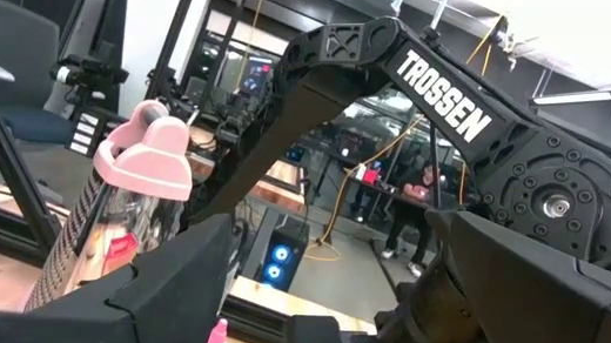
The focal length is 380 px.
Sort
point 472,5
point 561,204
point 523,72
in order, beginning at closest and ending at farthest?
point 561,204
point 472,5
point 523,72

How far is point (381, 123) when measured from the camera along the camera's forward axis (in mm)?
4383

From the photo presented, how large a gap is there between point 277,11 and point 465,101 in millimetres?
4579

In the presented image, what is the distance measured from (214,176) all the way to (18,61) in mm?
2420

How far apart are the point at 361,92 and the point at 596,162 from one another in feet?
0.750

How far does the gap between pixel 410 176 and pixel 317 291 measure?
6.678ft

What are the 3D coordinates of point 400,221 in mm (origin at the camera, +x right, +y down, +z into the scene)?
(1097, 578, 4396)

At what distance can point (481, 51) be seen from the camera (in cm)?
433.9

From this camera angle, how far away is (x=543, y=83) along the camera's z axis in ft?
14.259

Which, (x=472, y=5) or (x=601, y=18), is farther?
(x=472, y=5)

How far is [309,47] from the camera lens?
34.3 centimetres

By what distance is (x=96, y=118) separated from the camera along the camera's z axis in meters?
1.579

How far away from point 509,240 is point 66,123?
2.791m

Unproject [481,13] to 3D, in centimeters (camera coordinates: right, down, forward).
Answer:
(184.5, -166.0, 390.6)

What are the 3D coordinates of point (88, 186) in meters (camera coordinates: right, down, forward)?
(-0.203, 0.014, 0.359)

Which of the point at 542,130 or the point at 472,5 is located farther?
the point at 472,5

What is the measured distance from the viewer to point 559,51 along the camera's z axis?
4004 millimetres

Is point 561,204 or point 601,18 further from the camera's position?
point 601,18

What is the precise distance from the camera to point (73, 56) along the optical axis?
54.60 inches

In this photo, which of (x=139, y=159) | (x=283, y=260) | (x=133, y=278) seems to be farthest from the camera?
(x=283, y=260)

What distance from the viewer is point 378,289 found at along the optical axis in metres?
3.248

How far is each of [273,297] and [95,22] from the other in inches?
147.80

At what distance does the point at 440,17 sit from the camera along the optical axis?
4181 mm
